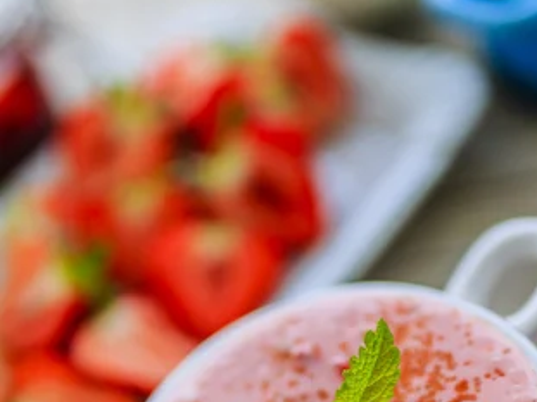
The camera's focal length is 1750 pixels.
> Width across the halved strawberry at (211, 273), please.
1.4 inches
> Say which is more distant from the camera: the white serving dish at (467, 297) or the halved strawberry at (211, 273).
the halved strawberry
